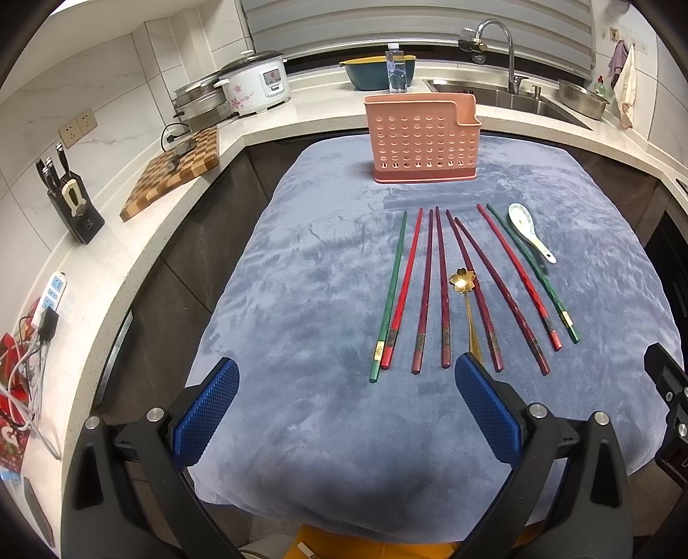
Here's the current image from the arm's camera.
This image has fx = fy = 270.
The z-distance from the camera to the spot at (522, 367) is 20.1 cm.
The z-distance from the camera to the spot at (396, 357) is 23.8 cm.
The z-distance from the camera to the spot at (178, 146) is 67.9 cm.
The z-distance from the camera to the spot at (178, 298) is 47.2 cm.
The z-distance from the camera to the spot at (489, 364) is 21.2 cm.
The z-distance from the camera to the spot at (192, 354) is 50.5 cm.
